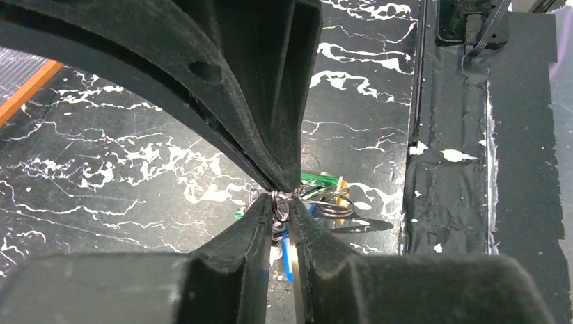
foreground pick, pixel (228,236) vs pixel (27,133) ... pixel (228,236)
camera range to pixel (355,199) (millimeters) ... 284
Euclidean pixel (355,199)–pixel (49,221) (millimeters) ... 331
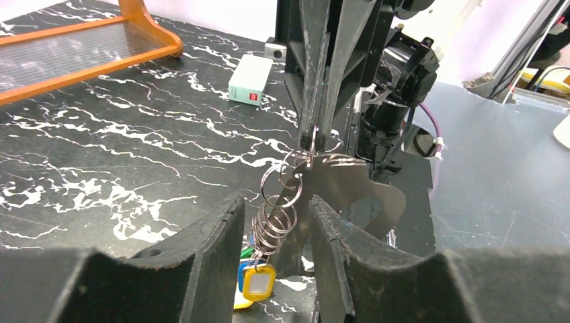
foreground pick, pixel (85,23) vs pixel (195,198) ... pixel (195,198)
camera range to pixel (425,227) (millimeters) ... 355
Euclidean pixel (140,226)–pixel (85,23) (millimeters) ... 490
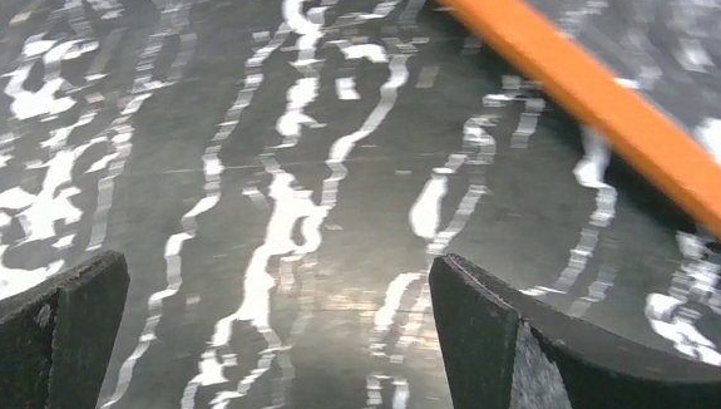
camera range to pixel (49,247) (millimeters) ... 215
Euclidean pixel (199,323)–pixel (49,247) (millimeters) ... 72
